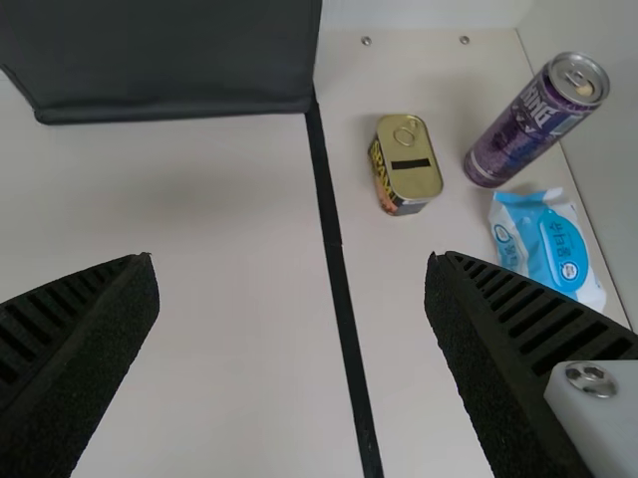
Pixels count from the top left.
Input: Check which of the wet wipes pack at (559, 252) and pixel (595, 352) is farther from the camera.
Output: the wet wipes pack at (559, 252)
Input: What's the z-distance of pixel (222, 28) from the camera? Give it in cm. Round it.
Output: 34cm
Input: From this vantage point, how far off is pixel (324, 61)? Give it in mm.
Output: 490mm
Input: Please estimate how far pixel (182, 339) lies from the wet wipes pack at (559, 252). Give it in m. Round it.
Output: 0.37m
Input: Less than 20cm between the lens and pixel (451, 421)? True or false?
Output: false
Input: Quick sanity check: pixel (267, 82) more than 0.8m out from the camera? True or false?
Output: false
